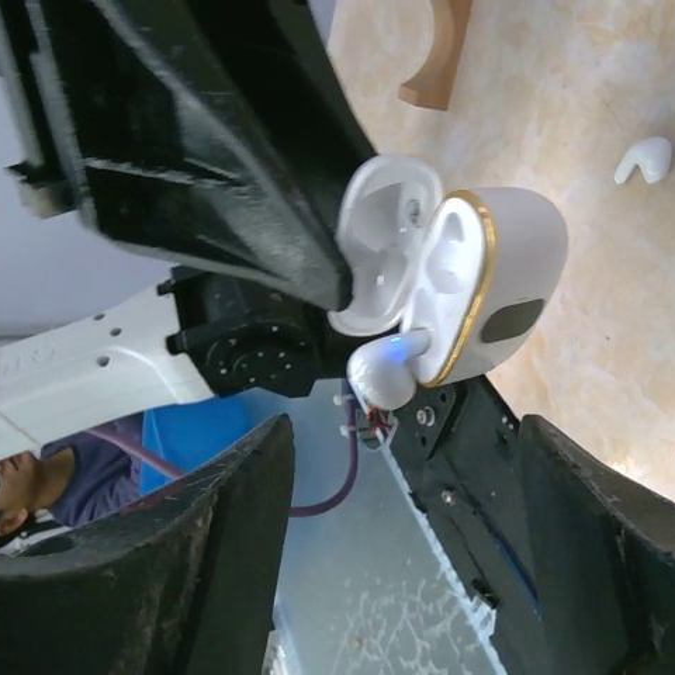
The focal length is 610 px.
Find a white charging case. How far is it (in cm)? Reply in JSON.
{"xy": [454, 259], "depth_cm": 13.7}
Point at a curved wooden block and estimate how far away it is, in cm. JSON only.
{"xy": [425, 90], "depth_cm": 37.9}
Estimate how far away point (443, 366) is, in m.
0.147
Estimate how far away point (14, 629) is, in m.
0.048
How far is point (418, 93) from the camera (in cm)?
37.8
